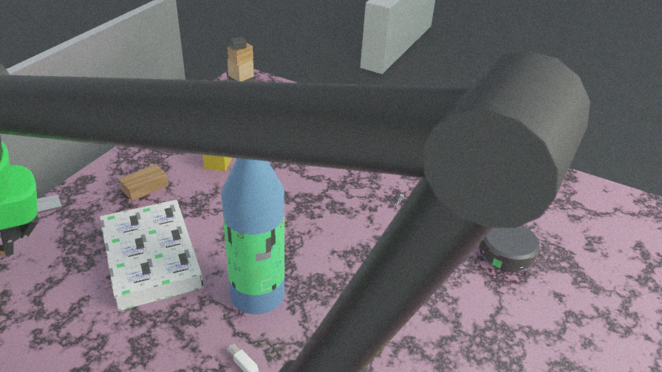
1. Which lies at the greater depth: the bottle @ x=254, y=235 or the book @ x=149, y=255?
The book
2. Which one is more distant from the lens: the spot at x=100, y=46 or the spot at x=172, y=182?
The spot at x=100, y=46
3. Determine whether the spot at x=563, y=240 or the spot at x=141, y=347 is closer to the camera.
The spot at x=141, y=347
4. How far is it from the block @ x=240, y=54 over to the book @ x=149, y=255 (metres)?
0.431m
